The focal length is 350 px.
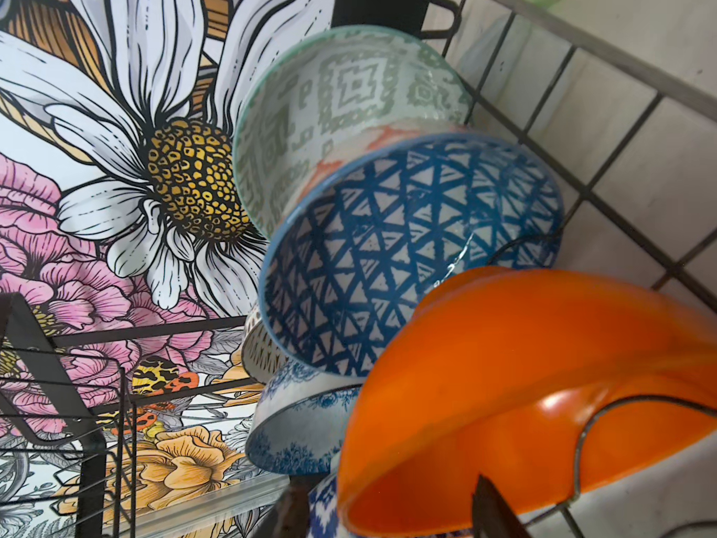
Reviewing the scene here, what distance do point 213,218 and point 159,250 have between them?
0.178ft

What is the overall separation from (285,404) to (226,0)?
0.763 feet

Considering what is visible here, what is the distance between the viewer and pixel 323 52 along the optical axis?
0.552ft

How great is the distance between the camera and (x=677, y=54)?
11.1 centimetres

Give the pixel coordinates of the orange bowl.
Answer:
[548,389]

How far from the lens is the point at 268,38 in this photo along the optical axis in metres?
0.260

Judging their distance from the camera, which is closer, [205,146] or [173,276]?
[205,146]

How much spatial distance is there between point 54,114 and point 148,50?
0.071 meters

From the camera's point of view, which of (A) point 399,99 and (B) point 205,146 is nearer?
(A) point 399,99

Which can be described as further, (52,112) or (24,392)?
(24,392)

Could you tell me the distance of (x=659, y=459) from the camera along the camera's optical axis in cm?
10.4

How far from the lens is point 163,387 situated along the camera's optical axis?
1.462 feet

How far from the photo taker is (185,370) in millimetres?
441

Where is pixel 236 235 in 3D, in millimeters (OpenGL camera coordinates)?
(-113, 28, -347)

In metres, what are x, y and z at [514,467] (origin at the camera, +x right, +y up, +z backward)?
(0.063, -0.075, -0.132)

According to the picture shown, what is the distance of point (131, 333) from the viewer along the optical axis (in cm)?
26.8

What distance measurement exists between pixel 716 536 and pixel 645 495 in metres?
0.021

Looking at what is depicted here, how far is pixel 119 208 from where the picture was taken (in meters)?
0.296

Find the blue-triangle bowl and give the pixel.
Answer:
(367, 269)
